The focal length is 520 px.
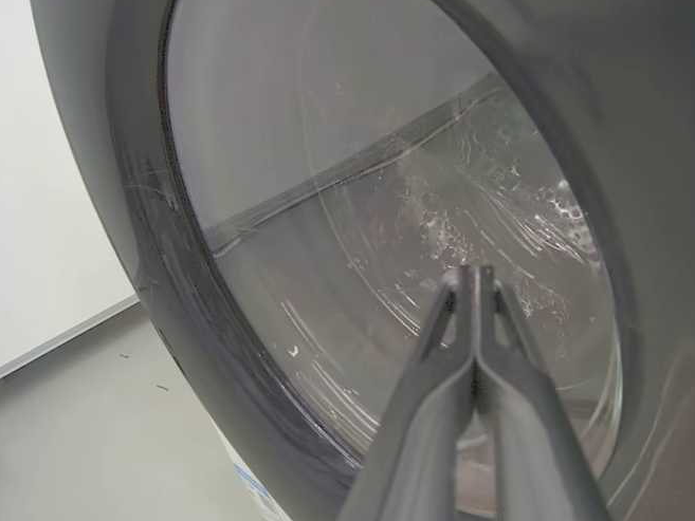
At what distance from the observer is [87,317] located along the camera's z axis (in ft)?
3.700

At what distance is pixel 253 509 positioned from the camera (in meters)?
0.705

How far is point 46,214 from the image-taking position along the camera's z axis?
1.031m

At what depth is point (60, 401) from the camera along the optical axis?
1.048 meters

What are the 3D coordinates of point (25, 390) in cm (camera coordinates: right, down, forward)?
(-60.8, 24.9, 111.5)

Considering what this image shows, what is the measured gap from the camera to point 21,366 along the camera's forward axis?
1.088 m

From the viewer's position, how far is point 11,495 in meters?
0.849

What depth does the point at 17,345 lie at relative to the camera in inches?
41.25

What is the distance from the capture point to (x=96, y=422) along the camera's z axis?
967mm

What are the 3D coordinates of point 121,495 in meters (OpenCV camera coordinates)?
(-0.315, 0.330, 0.796)

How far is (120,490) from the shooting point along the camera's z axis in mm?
804
